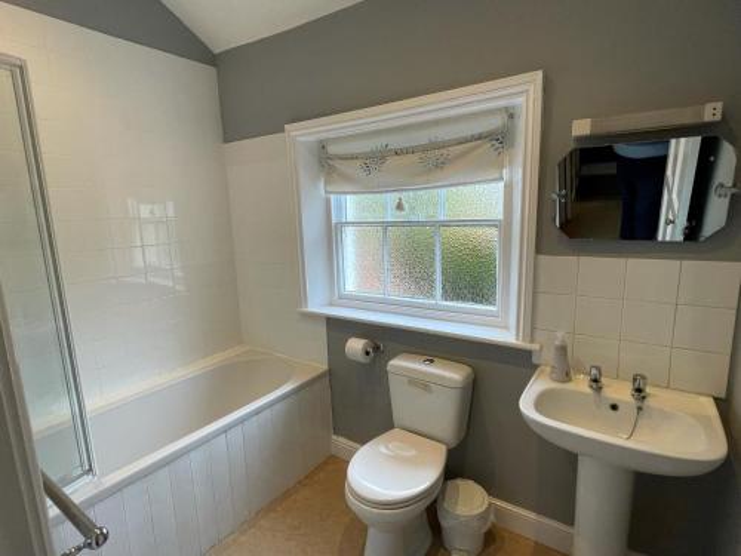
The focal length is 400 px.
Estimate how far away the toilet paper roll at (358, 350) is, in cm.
207.0
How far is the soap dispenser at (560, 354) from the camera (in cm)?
152.5
